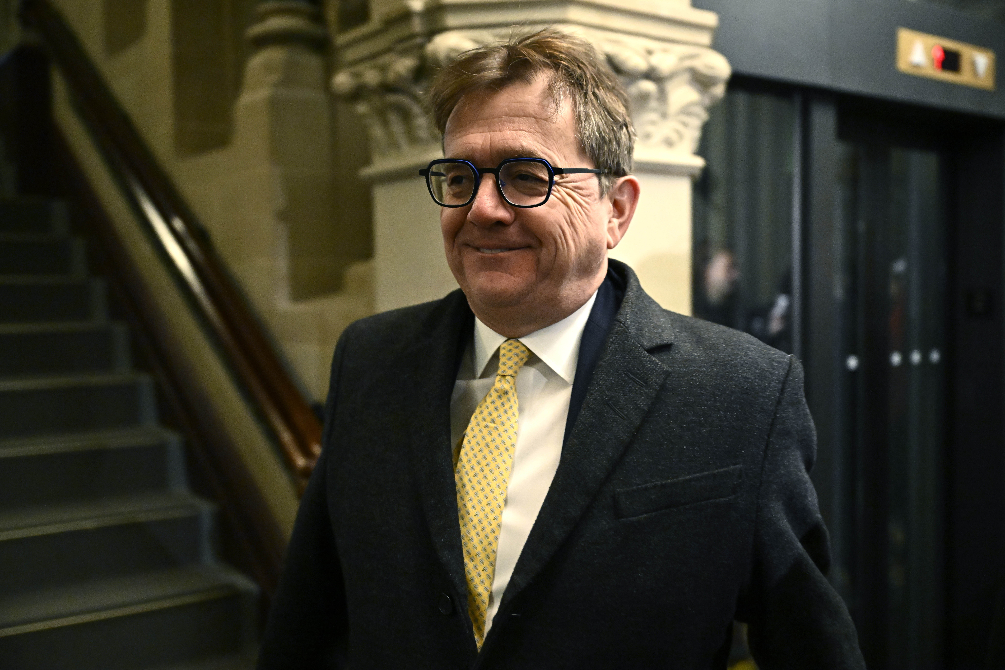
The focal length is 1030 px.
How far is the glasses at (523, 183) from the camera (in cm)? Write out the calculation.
Edge pixels: (419, 173), (604, 173)
True size ~ 17.8 cm
Size in pixels = 604 - 419 = 185 px
Depth = focal length * true size / size in pixels = 1030 * 17.8 / 185 = 99.1 cm
